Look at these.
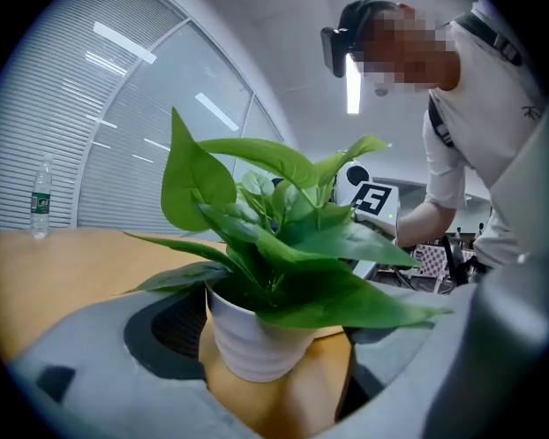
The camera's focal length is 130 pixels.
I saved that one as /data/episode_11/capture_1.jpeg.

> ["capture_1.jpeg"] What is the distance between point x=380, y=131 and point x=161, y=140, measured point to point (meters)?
They're about 3.21 m apart.
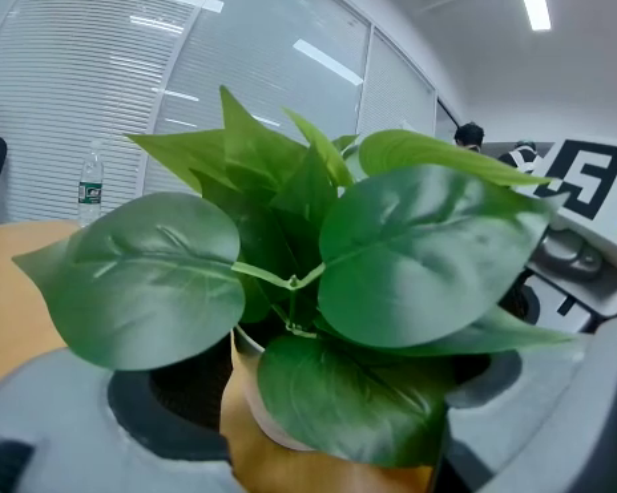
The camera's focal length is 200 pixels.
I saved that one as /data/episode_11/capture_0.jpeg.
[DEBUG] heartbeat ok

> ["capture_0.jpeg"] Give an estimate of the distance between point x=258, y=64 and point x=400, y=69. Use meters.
About 1.33 m, straight-line.
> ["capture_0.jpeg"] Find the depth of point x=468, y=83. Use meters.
1.88 m, roughly.
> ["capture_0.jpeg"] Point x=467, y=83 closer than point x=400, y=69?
Nope
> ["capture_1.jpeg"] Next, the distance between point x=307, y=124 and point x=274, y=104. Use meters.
About 1.14 m, straight-line.
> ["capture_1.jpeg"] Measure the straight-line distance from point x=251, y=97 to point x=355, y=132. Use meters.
Somewhere around 2.18 m.
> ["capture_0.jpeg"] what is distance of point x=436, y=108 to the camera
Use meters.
Depth: 1.63 m.
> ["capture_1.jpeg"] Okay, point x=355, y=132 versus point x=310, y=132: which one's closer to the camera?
Point x=355, y=132 is in front.
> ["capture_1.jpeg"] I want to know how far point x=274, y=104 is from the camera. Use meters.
Approximately 1.79 m.
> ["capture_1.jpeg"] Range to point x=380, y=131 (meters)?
I'd say 1.84 m.
